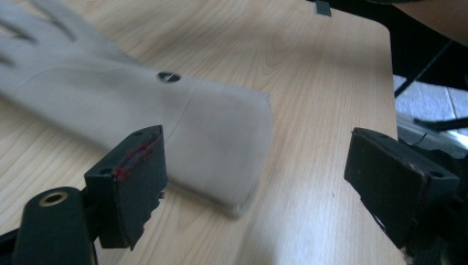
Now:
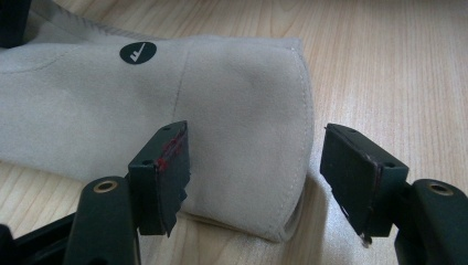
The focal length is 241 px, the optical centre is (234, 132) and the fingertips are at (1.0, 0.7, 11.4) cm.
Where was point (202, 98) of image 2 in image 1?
[199, 114]
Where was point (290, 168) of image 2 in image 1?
[254, 163]
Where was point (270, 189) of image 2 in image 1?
[240, 173]
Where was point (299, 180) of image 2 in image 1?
[258, 171]
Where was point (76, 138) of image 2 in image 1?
[114, 120]
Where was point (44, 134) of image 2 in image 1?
[93, 114]
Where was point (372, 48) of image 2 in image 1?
[320, 106]
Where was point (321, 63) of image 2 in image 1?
[284, 111]
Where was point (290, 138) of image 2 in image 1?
[256, 143]
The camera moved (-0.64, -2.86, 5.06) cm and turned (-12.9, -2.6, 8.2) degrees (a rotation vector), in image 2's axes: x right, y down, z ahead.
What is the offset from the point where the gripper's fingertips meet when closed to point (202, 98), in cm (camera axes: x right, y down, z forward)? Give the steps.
Match in image 1: (199, 114)
Lens distortion: small
Corrected for the turn = (199, 114) rotated by (12.9, 2.6, -8.2) degrees = (203, 63)
Disparity in y = 63 - 98 = -35 px
Pixels from centre = 63 - 132 = -69 px
Depth = (focal length * move down - pixels from centre * move ahead) / disparity = (241 * (-2.86) - (-69) * 5.06) / (-35) = (-689.26 - (-349.14)) / (-35) = -340.12 / (-35) = 9.7 cm
Right of the camera = (x - centre x) * depth / focal length = (202 - 234) * 9.7 / 241 = -1.3 cm
Down from the camera = (y - centre y) * depth / focal length = (98 - 132) * 9.7 / 241 = -1.4 cm
From the fingertips = (right, down, depth) - fingertips = (-1.3, -1.4, 9.7) - (1.0, 0.7, 11.4) = (-2.3, -2.1, -1.7) cm
Is that point where the fingertips would close? no
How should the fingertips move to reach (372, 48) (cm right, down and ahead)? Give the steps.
Match in image 1: (320, 106)
Lens distortion: small
Corrected for the turn = (320, 106) rotated by (12.9, 2.6, -8.2) degrees = (329, 34)
Disparity in x = 329 - 372 = -43 px
Pixels from centre = 329 - 234 = 95 px
Depth = (focal length * move right - pixels from centre * move ahead) / disparity = (241 * (-0.64) - 95 * 5.06) / (-43) = (-154.24 - 480.7) / (-43) = -634.94 / (-43) = 14.8 cm
Right of the camera ~ 8.6 cm
Down from the camera ~ -5.3 cm
From the fingertips = (right, down, depth) - fingertips = (8.6, -5.3, 14.8) - (1.0, 0.7, 11.4) = (7.6, -6.0, 3.4) cm
Is that point where the fingertips would close? no
